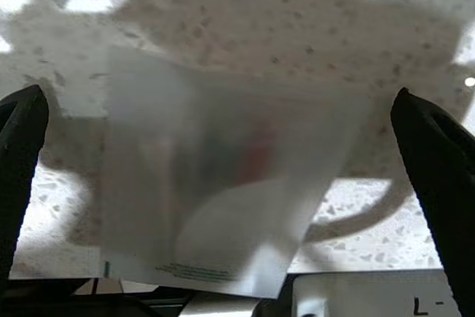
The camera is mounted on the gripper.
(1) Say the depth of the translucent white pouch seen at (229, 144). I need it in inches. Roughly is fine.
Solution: 5 in
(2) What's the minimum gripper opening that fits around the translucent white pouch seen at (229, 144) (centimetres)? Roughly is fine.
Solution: 7 cm
